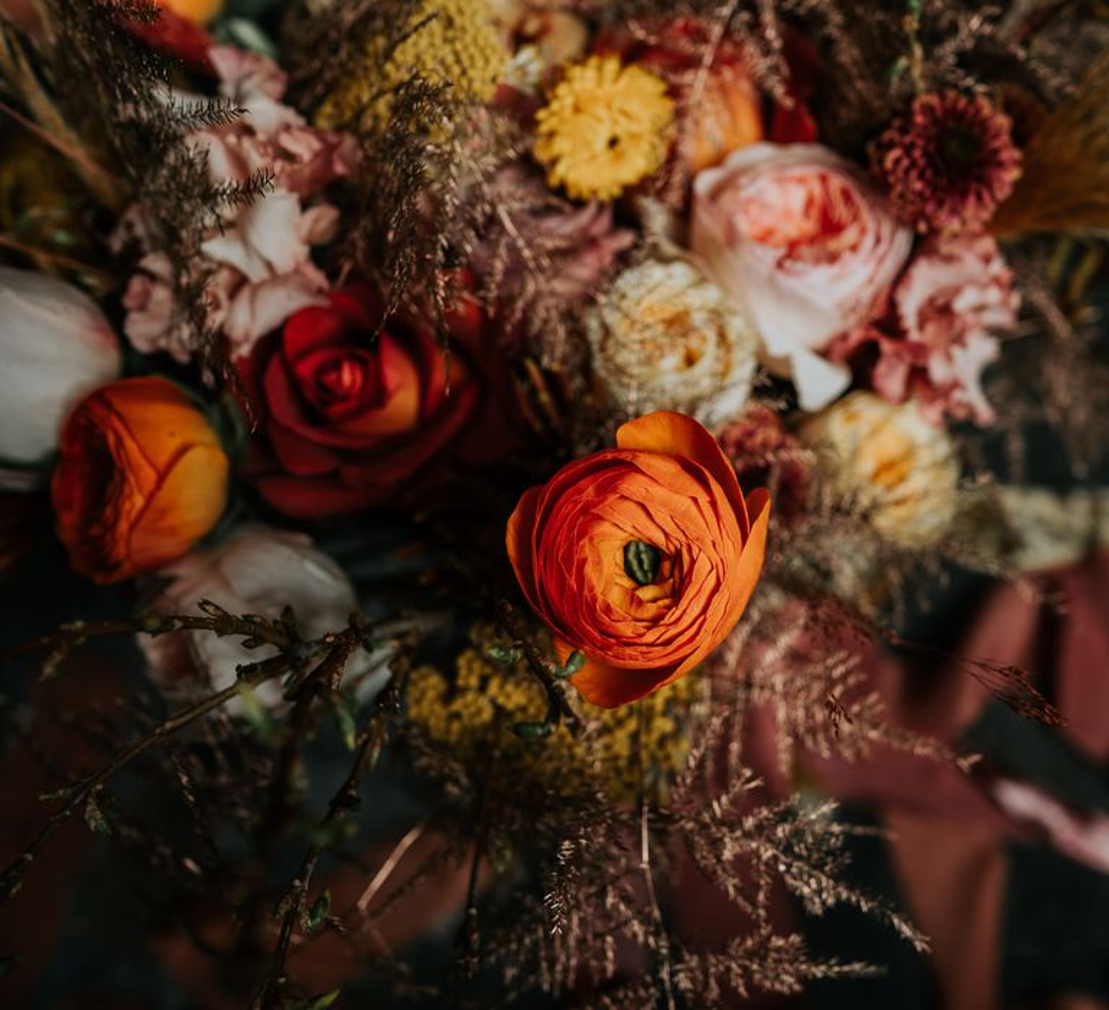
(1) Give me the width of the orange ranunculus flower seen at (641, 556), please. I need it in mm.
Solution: 61 millimetres
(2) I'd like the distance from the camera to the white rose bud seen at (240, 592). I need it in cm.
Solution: 34.3 centimetres
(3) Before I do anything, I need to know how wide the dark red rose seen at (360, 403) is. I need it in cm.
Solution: 7.2 centimetres
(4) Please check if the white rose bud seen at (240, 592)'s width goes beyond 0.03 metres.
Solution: yes
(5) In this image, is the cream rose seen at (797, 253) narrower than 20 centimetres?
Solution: yes
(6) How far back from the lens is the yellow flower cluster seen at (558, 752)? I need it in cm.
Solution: 35.4 centimetres
